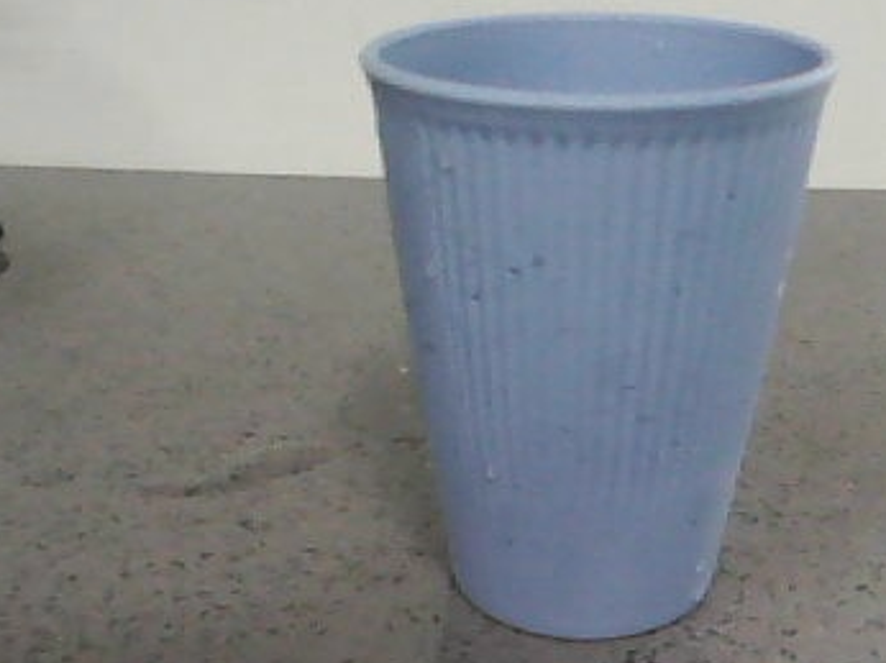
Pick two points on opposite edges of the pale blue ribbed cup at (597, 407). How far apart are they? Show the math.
Real size ≈ 12.6 cm
Edge pixels: (597, 16), (597, 638)
Apparent size = 638 - 16 = 622 px
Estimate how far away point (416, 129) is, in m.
0.204
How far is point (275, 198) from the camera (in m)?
0.519
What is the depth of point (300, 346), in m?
0.388
